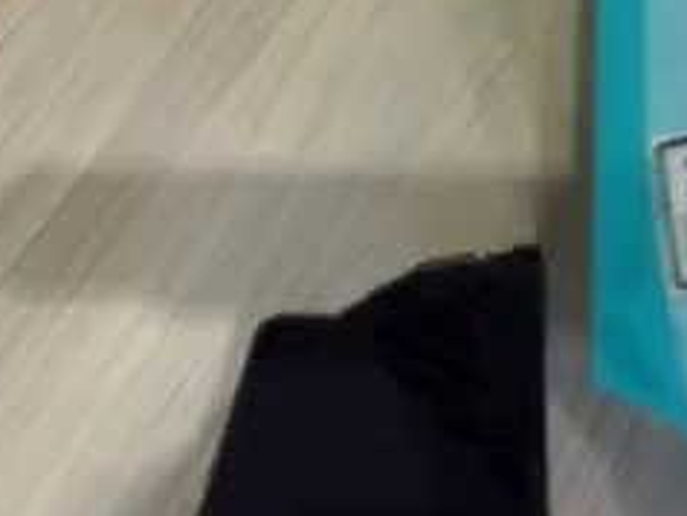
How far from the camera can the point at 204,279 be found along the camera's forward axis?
0.253m

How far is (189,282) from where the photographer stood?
25.3 centimetres

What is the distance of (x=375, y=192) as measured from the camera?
257 millimetres

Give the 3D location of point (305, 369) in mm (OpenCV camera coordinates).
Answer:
(-4, 14, 136)

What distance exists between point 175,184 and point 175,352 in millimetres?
38

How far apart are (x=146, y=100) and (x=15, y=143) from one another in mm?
29

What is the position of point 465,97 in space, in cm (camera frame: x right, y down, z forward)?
(3.0, -4.0, 25.9)

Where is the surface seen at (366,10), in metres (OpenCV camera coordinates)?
(0.006, -0.061, 0.259)

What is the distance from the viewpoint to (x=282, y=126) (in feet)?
0.841

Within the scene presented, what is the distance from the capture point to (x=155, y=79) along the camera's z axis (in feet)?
0.839

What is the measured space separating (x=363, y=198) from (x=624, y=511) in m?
0.100

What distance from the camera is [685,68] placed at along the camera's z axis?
0.692 feet

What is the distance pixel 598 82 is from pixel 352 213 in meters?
0.066

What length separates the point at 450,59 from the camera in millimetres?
260

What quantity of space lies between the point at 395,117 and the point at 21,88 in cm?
8.4

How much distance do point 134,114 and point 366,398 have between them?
5.65 inches

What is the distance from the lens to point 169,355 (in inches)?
9.92

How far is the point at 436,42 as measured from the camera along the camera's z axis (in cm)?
26.0
